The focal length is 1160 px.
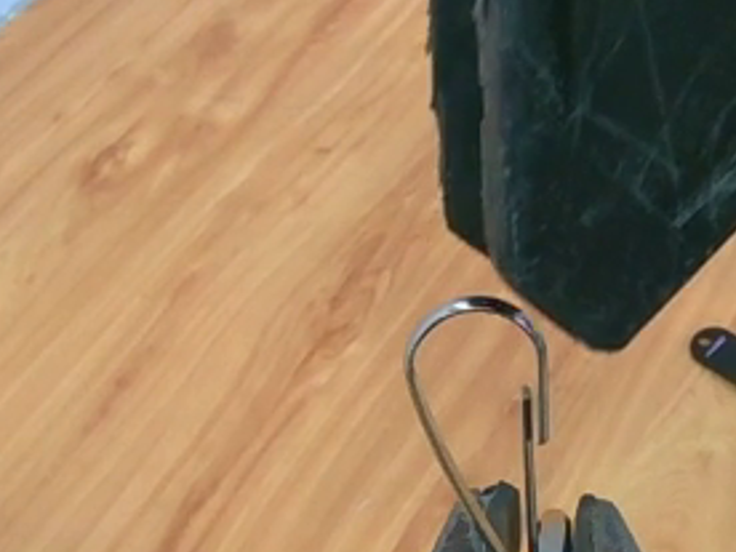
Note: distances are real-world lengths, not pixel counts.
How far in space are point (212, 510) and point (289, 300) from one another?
4.83 inches

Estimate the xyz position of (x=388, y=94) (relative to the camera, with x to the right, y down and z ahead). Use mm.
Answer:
(14, -104, 689)

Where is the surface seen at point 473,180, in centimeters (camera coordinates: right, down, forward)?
(1.0, -0.9, 10.5)

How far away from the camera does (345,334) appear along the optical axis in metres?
0.576

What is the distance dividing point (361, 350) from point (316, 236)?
8.3cm

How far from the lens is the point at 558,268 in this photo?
84mm

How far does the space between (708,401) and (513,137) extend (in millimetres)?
457

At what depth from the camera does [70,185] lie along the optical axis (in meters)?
0.686

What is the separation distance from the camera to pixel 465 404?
0.533m

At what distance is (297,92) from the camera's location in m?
0.705

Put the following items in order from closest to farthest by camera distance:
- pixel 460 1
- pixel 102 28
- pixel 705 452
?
pixel 460 1 → pixel 705 452 → pixel 102 28

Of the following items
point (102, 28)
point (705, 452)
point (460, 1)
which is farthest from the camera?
point (102, 28)

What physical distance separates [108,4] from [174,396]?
334mm

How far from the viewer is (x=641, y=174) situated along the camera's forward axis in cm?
8.2

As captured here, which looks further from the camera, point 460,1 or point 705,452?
point 705,452

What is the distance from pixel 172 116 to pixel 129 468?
0.803 feet

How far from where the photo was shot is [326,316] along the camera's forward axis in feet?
1.920

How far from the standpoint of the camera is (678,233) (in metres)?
0.084

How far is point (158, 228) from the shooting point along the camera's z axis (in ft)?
2.130

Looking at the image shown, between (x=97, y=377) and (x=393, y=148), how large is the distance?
0.665ft

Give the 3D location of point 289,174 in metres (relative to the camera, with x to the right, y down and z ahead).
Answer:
(-0.041, -0.055, 0.659)
